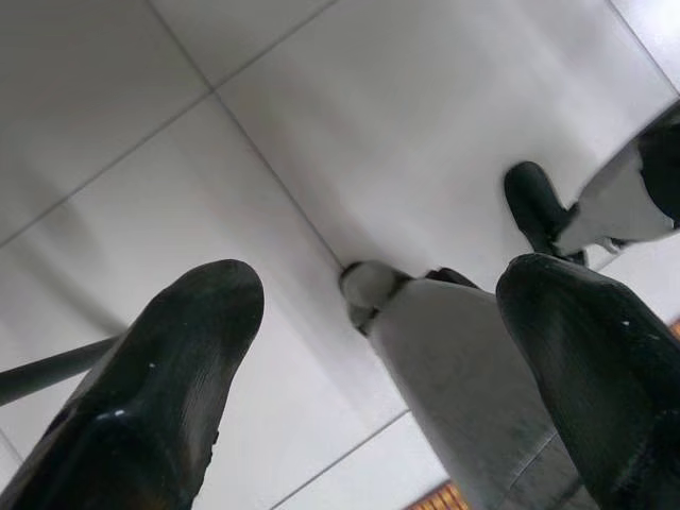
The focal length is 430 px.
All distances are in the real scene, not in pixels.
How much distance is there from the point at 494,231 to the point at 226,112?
0.434m

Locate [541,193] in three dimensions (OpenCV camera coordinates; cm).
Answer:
(27.8, -8.4, 60.6)

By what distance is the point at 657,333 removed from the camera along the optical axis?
6.5 cm

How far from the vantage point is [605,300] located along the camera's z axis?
71mm

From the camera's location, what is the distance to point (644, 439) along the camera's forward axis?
5.8 centimetres

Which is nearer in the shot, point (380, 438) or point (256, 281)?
point (256, 281)

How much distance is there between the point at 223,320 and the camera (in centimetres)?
8.0

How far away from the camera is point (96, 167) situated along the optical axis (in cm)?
62.0

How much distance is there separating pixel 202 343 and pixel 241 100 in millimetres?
618

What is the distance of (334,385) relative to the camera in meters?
0.635

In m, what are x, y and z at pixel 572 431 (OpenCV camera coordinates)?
(0.041, 0.032, 0.076)

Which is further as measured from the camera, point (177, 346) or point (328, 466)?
point (328, 466)

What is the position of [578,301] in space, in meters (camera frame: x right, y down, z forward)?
(0.040, 0.008, 0.073)

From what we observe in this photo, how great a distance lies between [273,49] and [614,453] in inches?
26.53

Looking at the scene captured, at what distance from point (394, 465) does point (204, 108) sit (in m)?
0.598

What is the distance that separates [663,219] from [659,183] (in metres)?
0.032

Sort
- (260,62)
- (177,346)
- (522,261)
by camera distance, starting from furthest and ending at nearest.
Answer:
(260,62) → (522,261) → (177,346)

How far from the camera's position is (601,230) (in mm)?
460

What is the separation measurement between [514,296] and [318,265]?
0.545 metres

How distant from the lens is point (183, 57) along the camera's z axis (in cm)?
62.4

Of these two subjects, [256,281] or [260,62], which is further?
[260,62]

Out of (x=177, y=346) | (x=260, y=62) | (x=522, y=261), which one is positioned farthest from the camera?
(x=260, y=62)

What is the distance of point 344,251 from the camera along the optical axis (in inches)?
24.58
